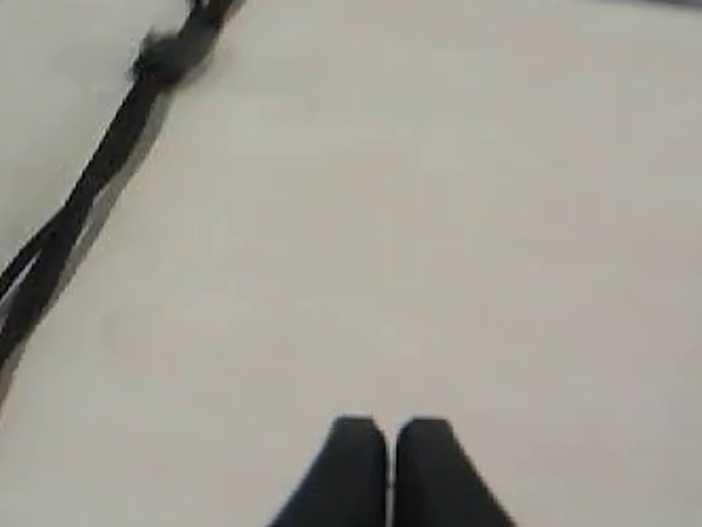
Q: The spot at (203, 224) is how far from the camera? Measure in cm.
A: 48.0cm
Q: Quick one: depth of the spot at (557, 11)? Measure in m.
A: 0.567m
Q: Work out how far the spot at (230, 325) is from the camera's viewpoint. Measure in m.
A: 0.445m
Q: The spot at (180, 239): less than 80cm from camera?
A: yes
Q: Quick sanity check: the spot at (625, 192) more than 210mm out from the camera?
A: yes
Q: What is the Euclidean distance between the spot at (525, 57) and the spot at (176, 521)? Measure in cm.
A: 30.0cm
